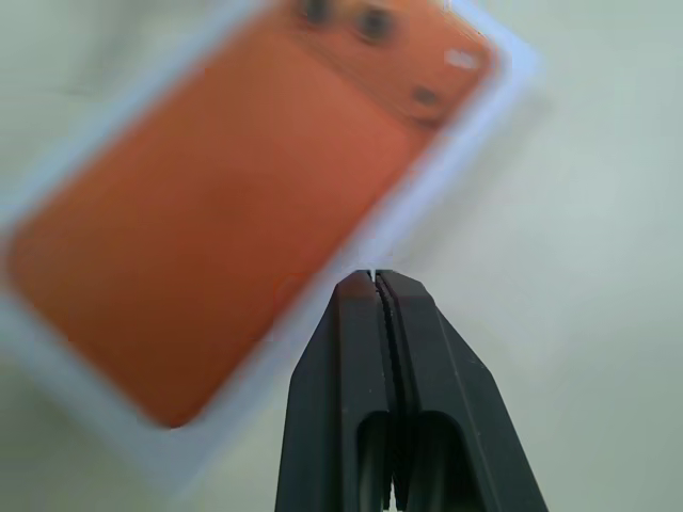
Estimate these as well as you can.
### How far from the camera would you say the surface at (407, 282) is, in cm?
about 8.7 cm

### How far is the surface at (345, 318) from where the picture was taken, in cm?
about 7.2 cm

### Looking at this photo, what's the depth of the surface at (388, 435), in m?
about 0.061 m

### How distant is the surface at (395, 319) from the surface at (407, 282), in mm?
about 15 mm

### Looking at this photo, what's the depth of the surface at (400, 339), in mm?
about 69 mm

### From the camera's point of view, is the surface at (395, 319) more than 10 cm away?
no

